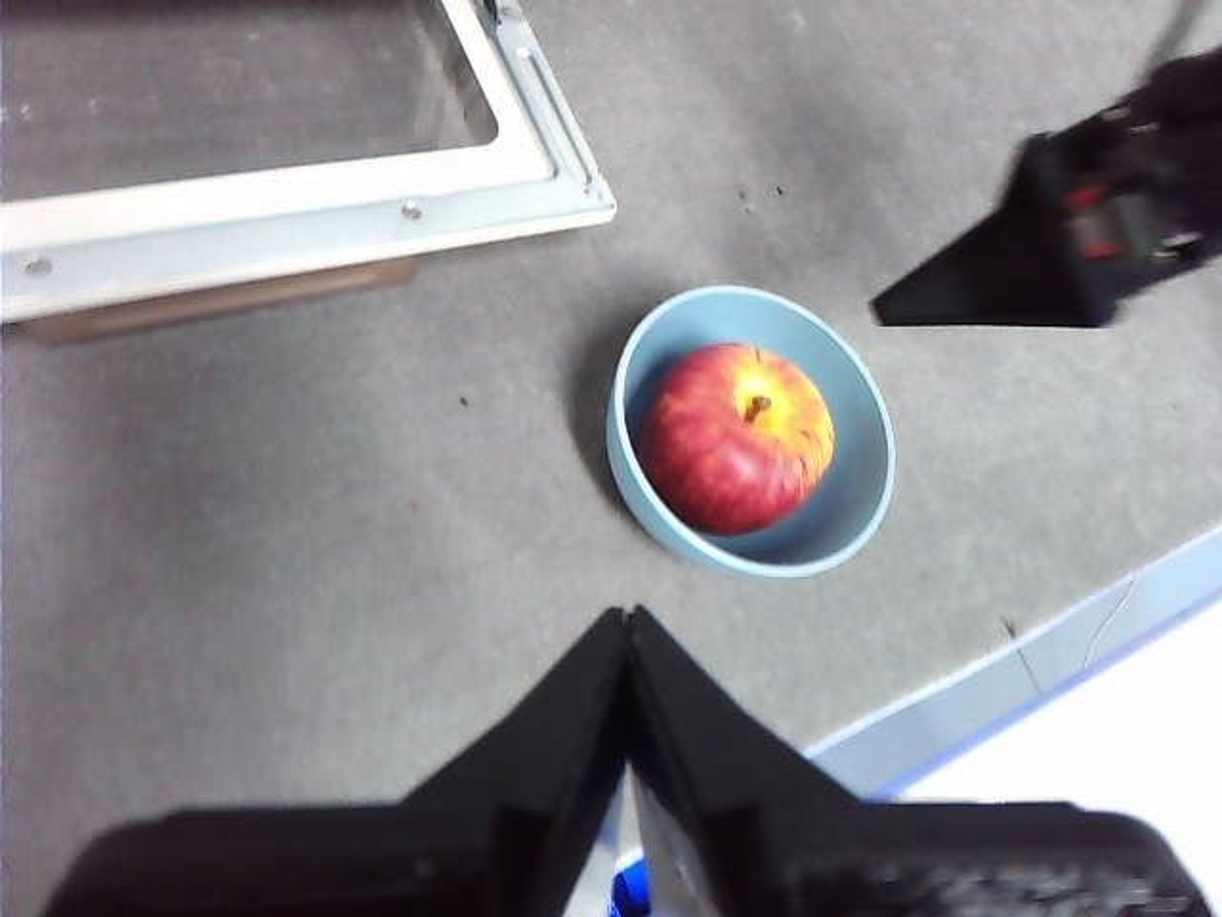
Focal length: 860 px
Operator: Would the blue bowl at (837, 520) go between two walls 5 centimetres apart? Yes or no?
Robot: No.
